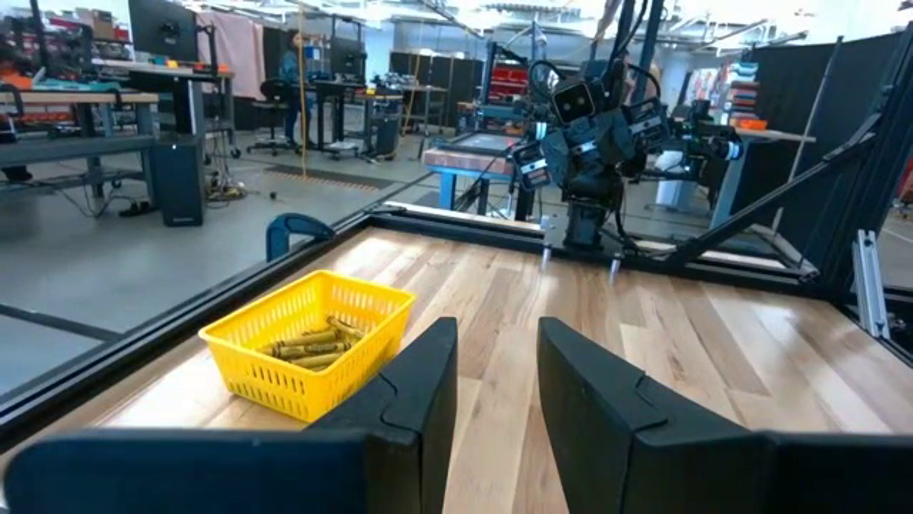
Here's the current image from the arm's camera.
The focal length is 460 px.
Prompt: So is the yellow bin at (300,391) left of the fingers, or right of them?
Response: Left for the yellow bin.

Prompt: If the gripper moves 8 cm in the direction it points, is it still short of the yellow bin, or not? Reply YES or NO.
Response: YES

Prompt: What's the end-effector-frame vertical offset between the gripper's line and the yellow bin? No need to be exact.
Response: About 14 cm down.

